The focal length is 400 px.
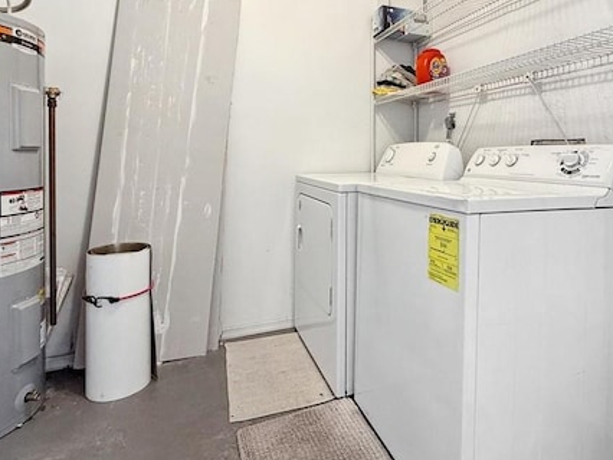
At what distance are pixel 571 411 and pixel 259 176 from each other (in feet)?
6.29

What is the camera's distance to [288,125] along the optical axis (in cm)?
249

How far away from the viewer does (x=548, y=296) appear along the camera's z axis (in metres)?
1.06

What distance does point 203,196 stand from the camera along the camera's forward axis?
227cm

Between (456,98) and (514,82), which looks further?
(456,98)

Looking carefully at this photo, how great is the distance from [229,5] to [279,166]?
37.1 inches

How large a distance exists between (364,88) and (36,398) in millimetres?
2310

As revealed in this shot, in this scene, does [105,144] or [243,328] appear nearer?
[105,144]

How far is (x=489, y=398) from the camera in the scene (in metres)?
1.04

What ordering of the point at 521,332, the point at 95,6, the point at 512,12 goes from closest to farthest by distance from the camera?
the point at 521,332
the point at 512,12
the point at 95,6

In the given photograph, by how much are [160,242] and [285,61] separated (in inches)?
50.6

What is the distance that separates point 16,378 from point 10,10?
58.9 inches

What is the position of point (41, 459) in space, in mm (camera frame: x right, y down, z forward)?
(-904, 786, 1608)

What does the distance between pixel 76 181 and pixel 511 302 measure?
84.3 inches

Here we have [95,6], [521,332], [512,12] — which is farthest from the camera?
[95,6]

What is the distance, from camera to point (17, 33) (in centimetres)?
159

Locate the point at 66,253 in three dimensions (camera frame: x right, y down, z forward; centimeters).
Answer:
(-121, 11, 226)

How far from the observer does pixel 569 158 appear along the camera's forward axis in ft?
4.11

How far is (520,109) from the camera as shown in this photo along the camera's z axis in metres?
1.77

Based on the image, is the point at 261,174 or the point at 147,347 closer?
the point at 147,347

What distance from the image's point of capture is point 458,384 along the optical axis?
3.39 feet

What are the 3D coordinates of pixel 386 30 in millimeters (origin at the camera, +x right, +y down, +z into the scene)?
(503, -1246, 2354)

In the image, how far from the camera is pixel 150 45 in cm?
214
